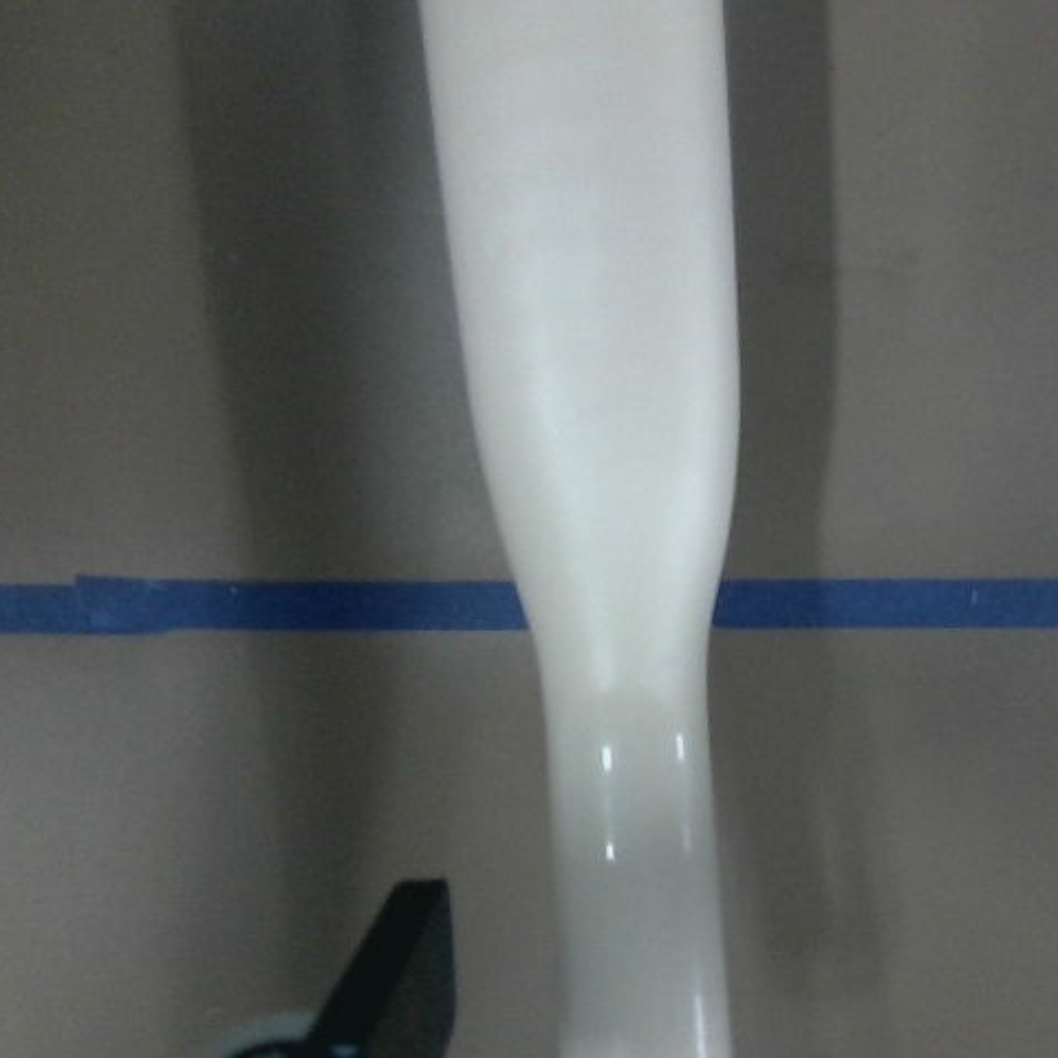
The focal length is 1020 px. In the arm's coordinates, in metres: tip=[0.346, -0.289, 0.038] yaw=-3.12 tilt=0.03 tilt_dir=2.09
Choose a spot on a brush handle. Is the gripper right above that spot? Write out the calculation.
Brush handle: at (578, 109)
Where the gripper would land: (740, 788)
Gap right in the picture: about -0.023 m
Gap up in the picture: about 0.115 m
Picture right, in the arm's axes = (cos(yaw), sin(yaw)) = (cos(-3.12), sin(-3.12)) = (-1.000, -0.022)
Picture up, in the arm's axes = (-sin(yaw), cos(yaw)) = (0.022, -1.000)
Move = gap right * picture right + gap up * picture up = -0.023 * (-1.000, -0.022) + 0.115 * (0.022, -1.000) = (0.026, -0.114) m
Target = tip + move = (0.346, -0.289) + (0.026, -0.114) = (0.372, -0.403) m
Distance to move = sqrt(0.026^2 + (-0.114)^2) = 0.117 m
Lined up (within 0.02 m)? 0.117 >= 0.02, so no
